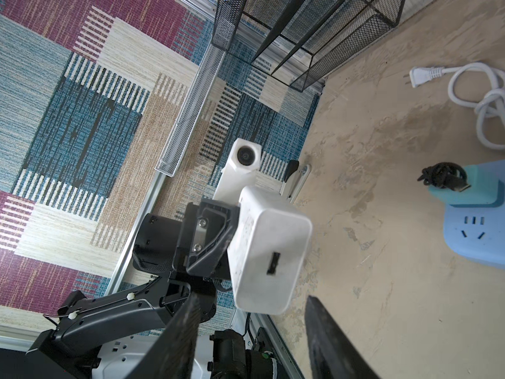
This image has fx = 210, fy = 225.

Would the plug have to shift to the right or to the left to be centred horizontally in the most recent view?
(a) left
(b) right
(a) left
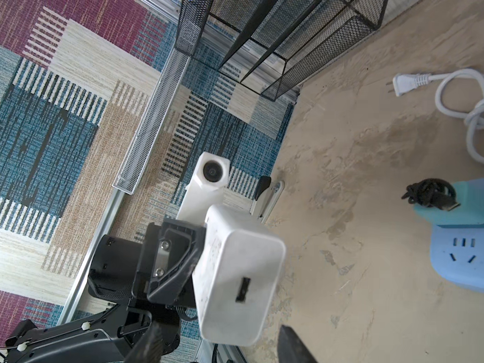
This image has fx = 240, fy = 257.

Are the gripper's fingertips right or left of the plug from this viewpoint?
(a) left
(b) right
(a) left
